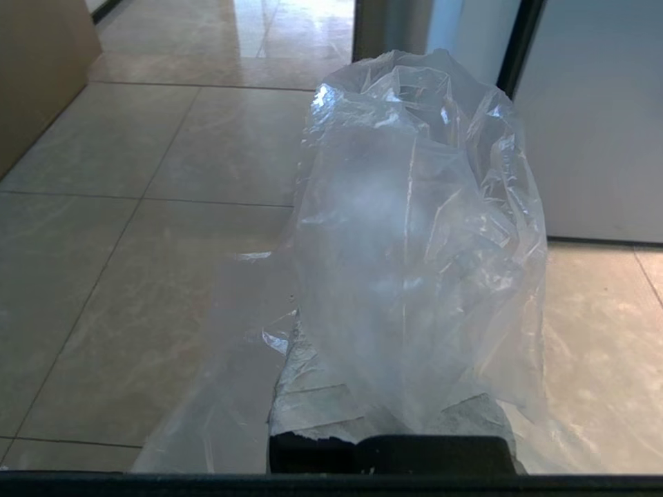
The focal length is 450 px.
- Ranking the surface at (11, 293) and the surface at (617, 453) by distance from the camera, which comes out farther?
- The surface at (11, 293).
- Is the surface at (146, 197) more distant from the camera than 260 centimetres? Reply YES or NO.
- NO.
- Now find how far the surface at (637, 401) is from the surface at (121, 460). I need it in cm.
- 88.5 centimetres.
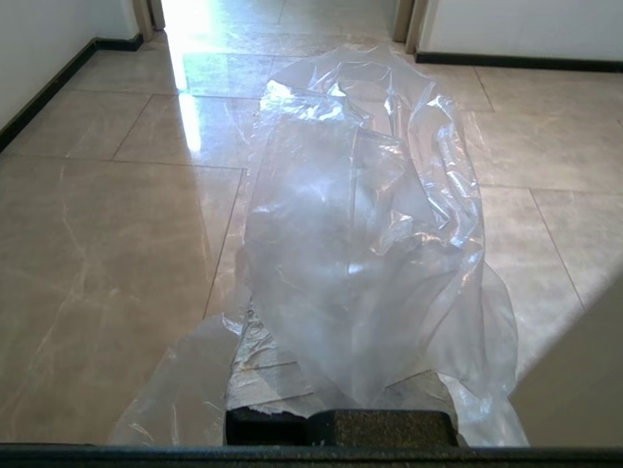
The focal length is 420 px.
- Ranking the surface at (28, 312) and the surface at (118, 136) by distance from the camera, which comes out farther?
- The surface at (118, 136).
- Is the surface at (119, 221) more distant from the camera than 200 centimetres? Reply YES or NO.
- NO.
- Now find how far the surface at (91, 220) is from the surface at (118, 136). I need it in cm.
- 38.7 centimetres.
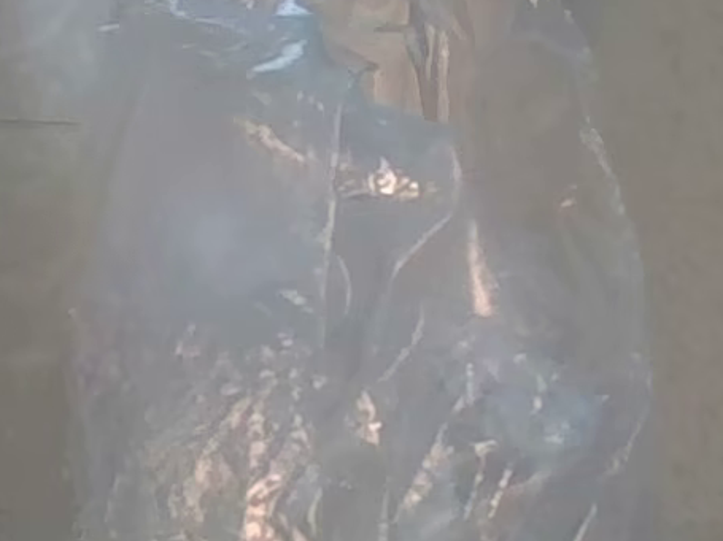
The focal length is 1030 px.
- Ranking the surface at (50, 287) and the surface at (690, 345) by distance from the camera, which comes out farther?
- The surface at (50, 287).
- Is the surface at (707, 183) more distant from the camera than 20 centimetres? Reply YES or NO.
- YES.
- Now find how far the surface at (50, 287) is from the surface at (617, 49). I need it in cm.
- 76.5 centimetres.
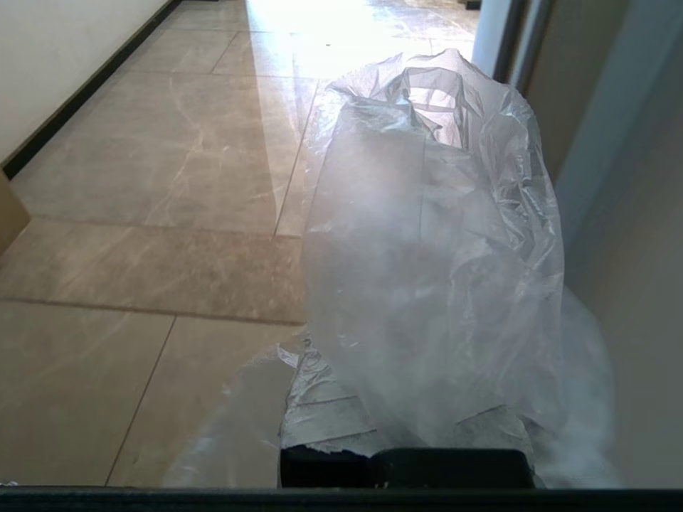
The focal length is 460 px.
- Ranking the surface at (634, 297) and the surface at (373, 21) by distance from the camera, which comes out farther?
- The surface at (373, 21).
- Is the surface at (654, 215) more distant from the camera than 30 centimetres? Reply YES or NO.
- YES.
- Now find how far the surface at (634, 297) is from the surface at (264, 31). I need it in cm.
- 187.1 centimetres.
